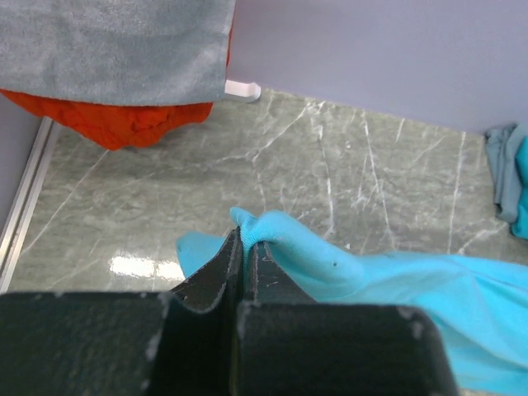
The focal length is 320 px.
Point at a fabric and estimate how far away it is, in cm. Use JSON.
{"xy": [503, 140], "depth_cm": 67.3}
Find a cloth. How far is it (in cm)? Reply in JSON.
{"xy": [124, 53], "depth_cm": 28.2}
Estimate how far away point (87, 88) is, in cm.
31.0
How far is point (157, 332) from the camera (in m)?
0.033
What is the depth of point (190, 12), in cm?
25.5
